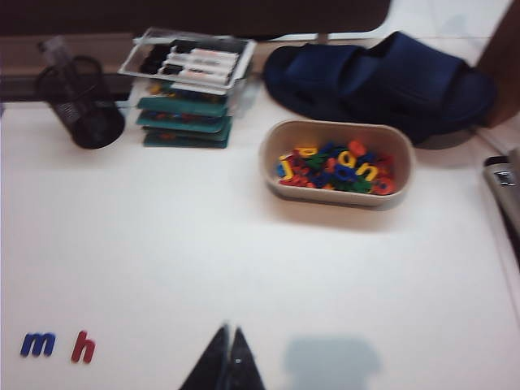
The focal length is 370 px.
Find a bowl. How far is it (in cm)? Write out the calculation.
Pixel: (335, 191)
Edges: (262, 156), (412, 171)
Span in the image = √((412 - 262)² + (171 - 156)²) = 151 px
Actual span ≈ 18.7 cm
Depth = focal length · actual span / span in the image = 370 · 18.7 / 151 = 45.8 cm
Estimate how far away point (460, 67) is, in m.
0.476
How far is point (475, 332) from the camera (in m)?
0.393
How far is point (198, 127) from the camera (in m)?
0.537
